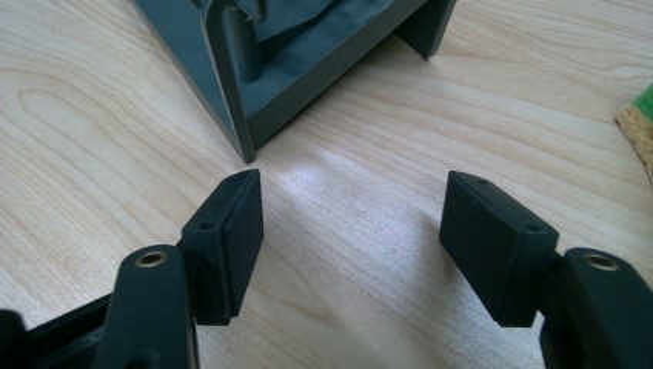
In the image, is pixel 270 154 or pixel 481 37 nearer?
pixel 270 154

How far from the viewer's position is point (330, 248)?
0.345 ft

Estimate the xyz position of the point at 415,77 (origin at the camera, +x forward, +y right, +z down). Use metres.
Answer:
(0.142, 0.038, -0.045)

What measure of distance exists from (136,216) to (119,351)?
7.6cm

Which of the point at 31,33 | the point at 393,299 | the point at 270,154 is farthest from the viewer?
the point at 31,33

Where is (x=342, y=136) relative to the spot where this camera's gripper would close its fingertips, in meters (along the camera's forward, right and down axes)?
(0.014, -0.003, -0.025)

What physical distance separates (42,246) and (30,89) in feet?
0.246

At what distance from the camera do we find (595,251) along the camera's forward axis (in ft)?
0.205

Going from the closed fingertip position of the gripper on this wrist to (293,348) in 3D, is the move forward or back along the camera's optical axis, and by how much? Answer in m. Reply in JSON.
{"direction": "back", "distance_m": 0.021}

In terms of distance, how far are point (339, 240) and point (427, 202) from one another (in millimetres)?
33

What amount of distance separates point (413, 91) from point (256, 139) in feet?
0.223

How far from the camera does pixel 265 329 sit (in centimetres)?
9.3

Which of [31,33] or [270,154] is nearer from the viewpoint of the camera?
[270,154]

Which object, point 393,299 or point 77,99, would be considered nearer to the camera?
point 393,299

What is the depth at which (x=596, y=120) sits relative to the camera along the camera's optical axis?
0.430ft

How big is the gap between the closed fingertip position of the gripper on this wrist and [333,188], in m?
0.009

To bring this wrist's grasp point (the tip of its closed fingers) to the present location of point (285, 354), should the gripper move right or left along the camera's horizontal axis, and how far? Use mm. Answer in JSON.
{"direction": "left", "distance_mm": 20}

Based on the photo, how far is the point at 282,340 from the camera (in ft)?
0.302

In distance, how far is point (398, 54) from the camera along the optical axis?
0.488 ft

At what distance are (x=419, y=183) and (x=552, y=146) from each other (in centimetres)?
5.5

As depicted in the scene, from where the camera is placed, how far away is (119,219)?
10.9 centimetres

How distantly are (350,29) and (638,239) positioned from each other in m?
0.115

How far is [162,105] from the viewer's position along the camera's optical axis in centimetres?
13.3

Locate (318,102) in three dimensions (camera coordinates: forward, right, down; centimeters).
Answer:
(13.4, -0.3, -3.3)

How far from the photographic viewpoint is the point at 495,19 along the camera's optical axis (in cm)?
16.2

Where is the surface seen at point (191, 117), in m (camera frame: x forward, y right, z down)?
(0.130, -0.052, -0.026)

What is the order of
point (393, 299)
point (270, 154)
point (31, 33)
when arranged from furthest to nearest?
point (31, 33), point (270, 154), point (393, 299)
